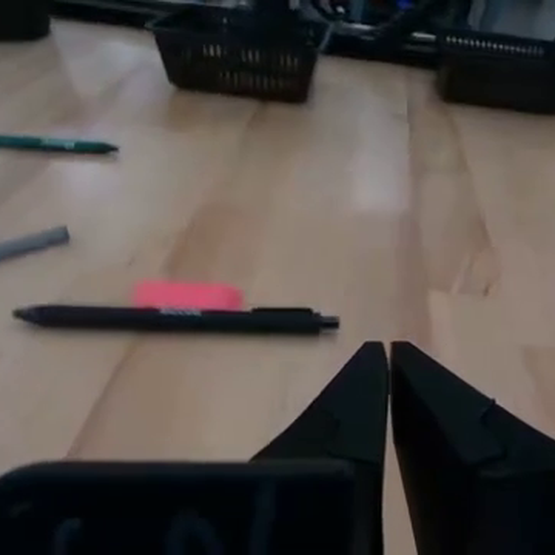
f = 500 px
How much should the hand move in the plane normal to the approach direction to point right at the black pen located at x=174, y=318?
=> 9.0 cm left / 3.8 cm down
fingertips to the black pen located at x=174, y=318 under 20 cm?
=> yes
